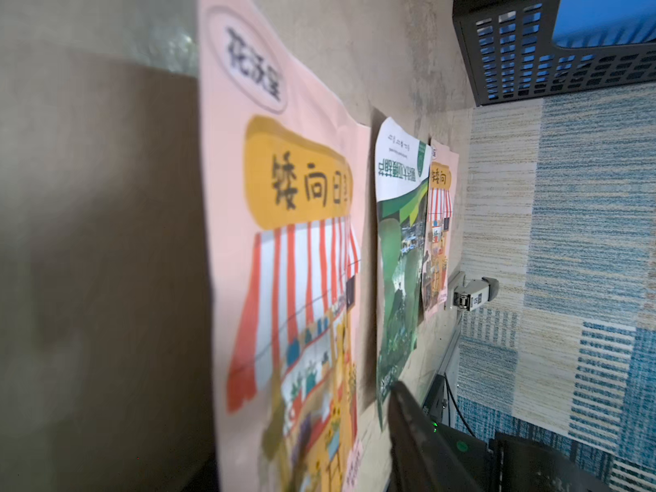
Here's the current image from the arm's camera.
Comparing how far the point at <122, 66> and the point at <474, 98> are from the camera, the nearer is the point at <122, 66>.
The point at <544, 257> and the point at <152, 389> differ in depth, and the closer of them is the point at <152, 389>.
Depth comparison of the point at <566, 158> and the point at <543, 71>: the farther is the point at <566, 158>.
